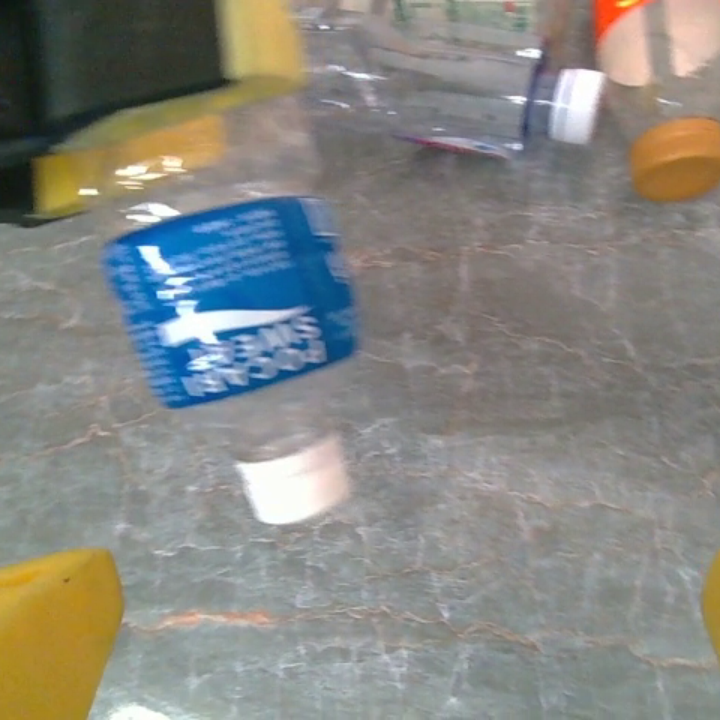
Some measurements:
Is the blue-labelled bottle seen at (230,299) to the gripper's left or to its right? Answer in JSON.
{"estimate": "left"}
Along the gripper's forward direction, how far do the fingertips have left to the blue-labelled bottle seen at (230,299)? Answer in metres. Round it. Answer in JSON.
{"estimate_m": 0.07}
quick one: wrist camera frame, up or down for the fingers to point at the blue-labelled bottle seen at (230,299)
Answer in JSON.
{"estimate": "up"}
